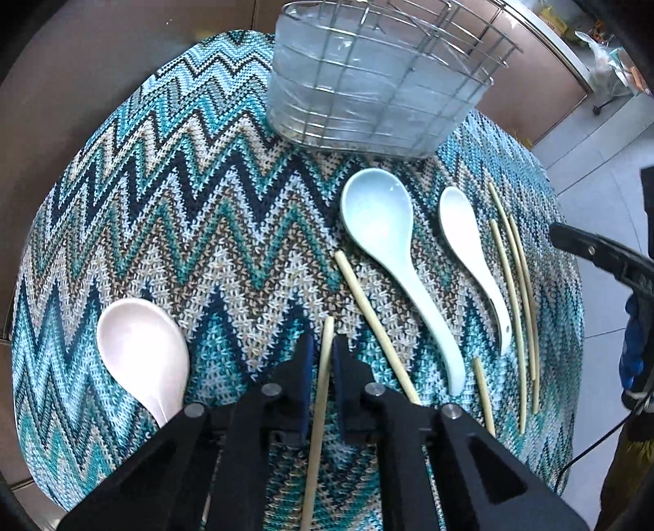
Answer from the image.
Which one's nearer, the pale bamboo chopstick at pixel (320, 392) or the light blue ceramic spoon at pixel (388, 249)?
The pale bamboo chopstick sits closer.

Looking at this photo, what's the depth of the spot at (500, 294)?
About 14.9 centimeters from the camera.

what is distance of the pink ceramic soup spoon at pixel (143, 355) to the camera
Its depth is about 8.4 centimeters.

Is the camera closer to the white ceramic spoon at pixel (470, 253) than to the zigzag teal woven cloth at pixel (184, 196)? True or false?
false

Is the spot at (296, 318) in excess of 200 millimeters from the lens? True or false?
false

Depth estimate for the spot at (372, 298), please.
Looks like 13.2 centimeters.

